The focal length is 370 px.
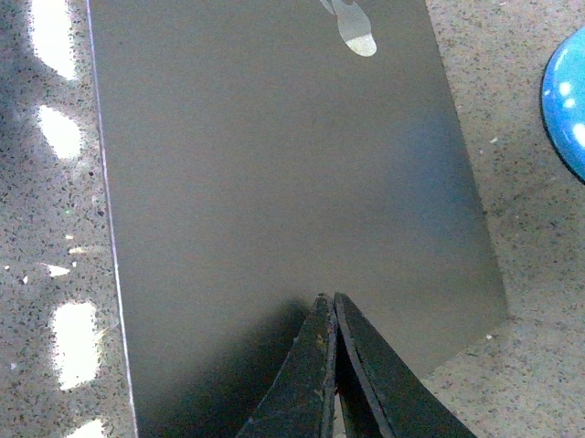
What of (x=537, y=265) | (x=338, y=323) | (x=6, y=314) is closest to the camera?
(x=338, y=323)

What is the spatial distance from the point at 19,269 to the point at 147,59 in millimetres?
186

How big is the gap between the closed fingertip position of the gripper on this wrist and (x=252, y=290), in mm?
19

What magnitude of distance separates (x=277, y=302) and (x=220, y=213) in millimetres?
29

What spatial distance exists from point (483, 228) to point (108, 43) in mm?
215

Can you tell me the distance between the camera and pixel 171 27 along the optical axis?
9.8cm

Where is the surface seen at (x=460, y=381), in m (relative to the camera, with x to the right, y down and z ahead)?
(0.098, 0.094, 0.213)

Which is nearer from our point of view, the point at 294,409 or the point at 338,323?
the point at 294,409

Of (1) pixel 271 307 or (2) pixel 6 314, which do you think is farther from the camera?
(2) pixel 6 314

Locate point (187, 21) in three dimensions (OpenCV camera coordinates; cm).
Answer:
(-3.0, -5.7, 10.2)

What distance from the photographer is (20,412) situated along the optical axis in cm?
19.9

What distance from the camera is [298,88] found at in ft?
0.39

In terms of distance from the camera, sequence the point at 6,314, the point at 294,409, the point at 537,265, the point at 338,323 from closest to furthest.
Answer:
the point at 294,409 < the point at 338,323 < the point at 6,314 < the point at 537,265

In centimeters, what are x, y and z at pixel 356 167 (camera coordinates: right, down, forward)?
(2.3, -2.0, 13.2)

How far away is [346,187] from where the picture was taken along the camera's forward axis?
0.412 ft

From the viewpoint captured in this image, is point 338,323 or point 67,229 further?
point 67,229

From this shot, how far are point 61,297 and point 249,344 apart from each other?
17.1 cm

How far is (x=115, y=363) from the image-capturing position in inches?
8.11

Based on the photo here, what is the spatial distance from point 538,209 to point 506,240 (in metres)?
0.03

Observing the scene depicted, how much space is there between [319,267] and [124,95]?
7.0 cm

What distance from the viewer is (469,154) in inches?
9.41

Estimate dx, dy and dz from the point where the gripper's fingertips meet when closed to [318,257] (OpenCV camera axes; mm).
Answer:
(0, -12, 12)

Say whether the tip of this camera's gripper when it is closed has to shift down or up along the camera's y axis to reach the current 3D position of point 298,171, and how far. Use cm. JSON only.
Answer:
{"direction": "up", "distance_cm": 3.9}

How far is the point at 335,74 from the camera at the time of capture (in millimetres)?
134

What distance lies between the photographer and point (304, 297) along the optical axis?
0.350 ft

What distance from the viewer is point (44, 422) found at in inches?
7.82

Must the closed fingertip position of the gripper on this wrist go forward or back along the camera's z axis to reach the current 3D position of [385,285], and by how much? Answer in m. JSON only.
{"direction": "forward", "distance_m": 0.030}
